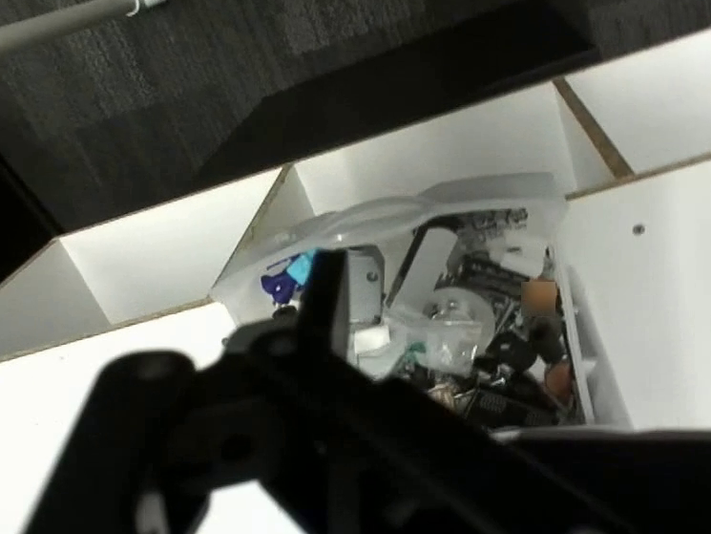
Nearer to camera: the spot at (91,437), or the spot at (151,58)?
The spot at (91,437) is closest.
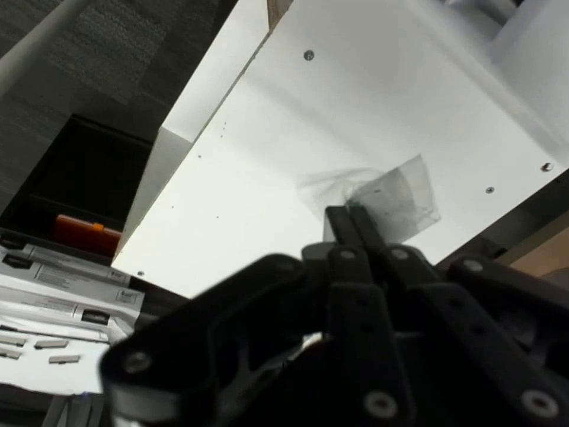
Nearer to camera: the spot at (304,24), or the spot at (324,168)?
The spot at (304,24) is closest.
